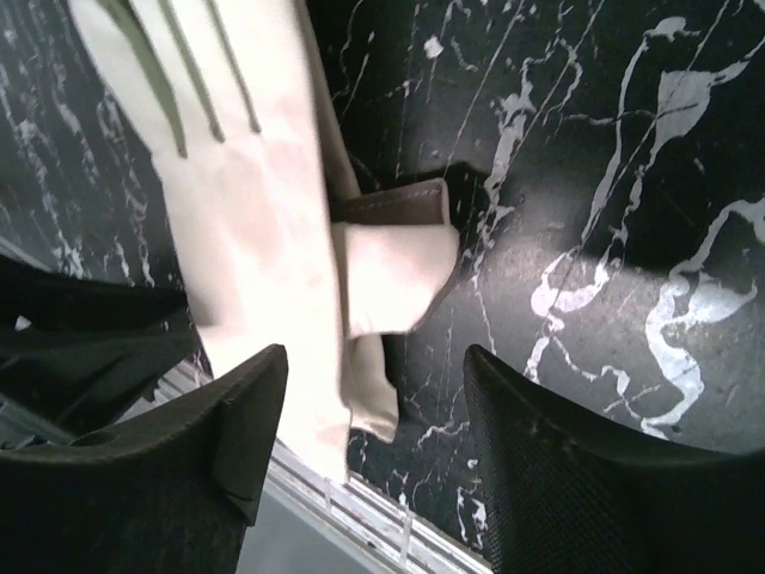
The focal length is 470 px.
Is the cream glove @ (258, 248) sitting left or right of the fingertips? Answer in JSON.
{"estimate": "left"}
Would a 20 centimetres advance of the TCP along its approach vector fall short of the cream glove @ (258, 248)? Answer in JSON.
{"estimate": false}
